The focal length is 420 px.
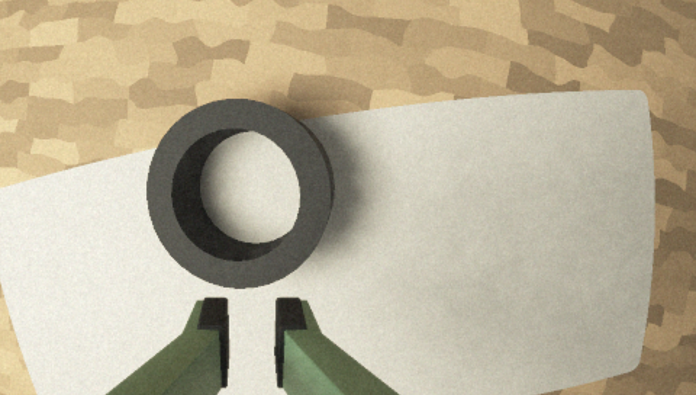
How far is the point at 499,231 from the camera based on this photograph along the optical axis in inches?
10.84

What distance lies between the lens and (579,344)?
28.4 centimetres

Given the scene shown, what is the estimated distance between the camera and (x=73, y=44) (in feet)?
0.863

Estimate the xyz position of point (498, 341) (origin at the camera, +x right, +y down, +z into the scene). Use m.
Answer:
(0.115, 0.102, 0.284)

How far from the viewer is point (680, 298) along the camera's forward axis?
280 millimetres

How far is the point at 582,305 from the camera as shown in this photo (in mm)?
281

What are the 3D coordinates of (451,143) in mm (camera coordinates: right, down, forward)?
(69, -36, 269)

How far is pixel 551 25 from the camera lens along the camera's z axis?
0.259 meters

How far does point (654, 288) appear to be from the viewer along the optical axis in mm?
279

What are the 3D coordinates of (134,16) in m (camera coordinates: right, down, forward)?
(-0.151, -0.139, 0.261)

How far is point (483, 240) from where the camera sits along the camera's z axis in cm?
27.6

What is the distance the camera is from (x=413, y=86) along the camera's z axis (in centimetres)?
26.6

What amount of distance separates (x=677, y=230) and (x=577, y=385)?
0.493 feet

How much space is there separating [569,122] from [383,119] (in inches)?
5.26
